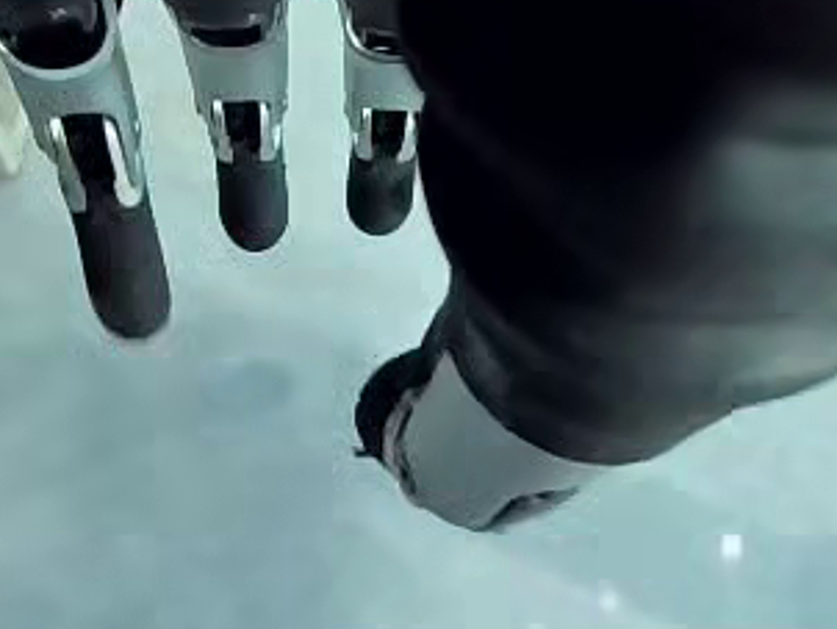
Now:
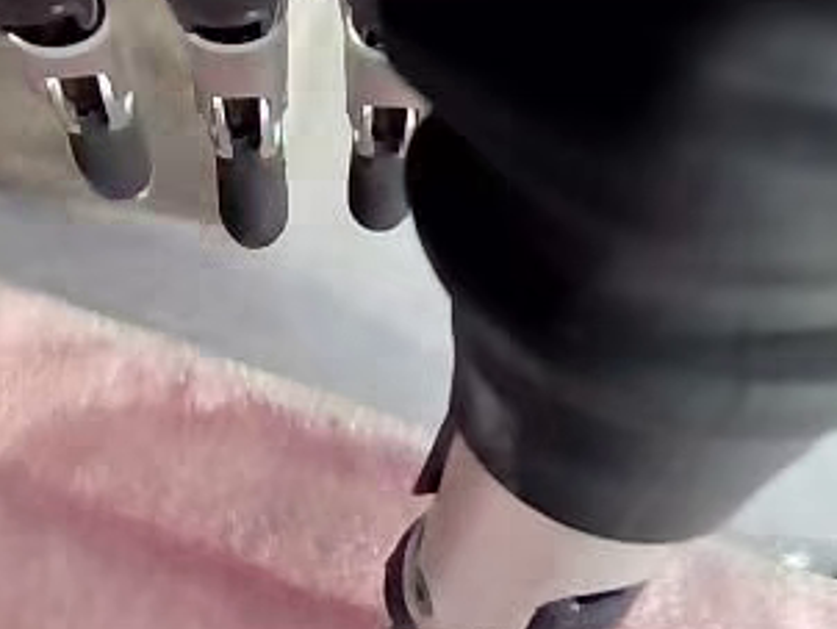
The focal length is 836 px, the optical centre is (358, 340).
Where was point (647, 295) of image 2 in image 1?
on the gripper
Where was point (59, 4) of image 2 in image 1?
on the gripper
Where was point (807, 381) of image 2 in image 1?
on the gripper
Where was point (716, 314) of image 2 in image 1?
on the gripper
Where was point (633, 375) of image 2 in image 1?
on the gripper
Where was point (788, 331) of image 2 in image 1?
on the gripper
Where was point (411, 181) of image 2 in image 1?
on the gripper
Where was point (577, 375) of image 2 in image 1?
on the gripper
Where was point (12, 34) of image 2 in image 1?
on the gripper
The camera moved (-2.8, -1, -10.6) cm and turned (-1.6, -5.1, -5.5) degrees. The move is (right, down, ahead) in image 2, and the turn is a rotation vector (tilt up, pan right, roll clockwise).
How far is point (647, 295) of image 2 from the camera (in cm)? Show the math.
In image 1: it moves with the camera, so can't triangulate
Estimated depth ≈ 6.1 cm
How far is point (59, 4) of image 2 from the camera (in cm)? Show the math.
In image 1: it moves with the camera, so can't triangulate
Estimated depth ≈ 10.7 cm
